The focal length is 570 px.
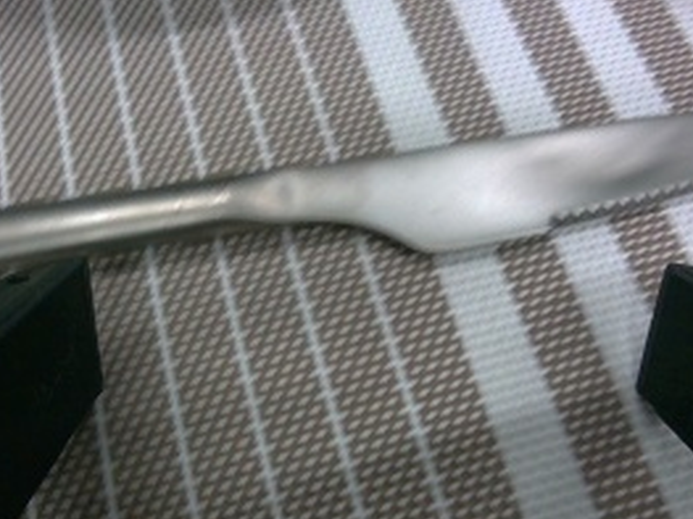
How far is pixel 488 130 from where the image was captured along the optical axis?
11.6 centimetres

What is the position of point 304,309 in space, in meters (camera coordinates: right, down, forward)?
(-0.008, 0.009, 0.102)

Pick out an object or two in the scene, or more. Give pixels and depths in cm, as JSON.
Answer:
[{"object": "striped placemat", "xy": [312, 451], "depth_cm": 9.4}, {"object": "knife", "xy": [312, 204], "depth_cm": 10.4}]

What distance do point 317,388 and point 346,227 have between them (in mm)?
30

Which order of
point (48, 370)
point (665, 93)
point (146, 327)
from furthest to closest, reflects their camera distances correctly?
point (665, 93)
point (146, 327)
point (48, 370)

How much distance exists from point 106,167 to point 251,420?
0.057m

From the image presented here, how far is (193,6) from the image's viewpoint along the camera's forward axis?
0.408 ft

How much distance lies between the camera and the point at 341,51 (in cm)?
12.1

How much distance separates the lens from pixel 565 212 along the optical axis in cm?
10.6

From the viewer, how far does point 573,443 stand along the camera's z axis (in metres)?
0.096

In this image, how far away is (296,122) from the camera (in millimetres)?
115

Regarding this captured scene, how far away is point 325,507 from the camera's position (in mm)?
91

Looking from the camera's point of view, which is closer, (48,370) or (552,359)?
(48,370)

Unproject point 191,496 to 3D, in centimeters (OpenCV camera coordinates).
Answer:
(-2.5, 3.8, 9.1)

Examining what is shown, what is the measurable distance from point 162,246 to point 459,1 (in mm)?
83

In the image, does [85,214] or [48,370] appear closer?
[48,370]

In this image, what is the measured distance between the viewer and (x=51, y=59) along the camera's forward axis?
11.8 cm
